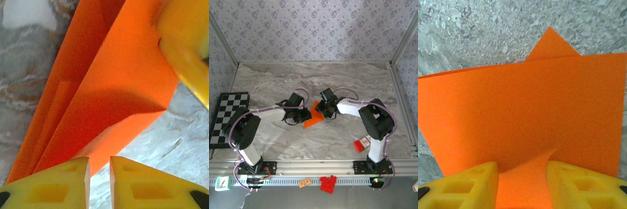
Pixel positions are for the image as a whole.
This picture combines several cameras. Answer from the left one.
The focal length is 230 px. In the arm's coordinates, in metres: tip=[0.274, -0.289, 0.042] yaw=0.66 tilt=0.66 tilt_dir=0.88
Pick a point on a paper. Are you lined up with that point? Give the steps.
Paper: pixel (115, 77)
Spot straight below the gripper: (83, 155)
Gap right in the image ≈ 0.021 m
Gap up in the image ≈ 0.032 m
Image right, in the arm's axes = (cos(yaw), sin(yaw)) = (cos(0.66), sin(0.66)) = (0.790, 0.613)
Image up, in the arm's axes = (-sin(yaw), cos(yaw)) = (-0.613, 0.790)
Move = gap right * image right + gap up * image up = 0.021 * (0.790, 0.613) + 0.032 * (-0.613, 0.790) = (-0.003, 0.038) m
Goal = tip + move = (0.274, -0.289) + (-0.003, 0.038) = (0.271, -0.251) m
Distance to move = sqrt((-0.003)^2 + 0.038^2) = 0.038 m
Lined up (within 0.02 m)? 0.038 >= 0.02, so no
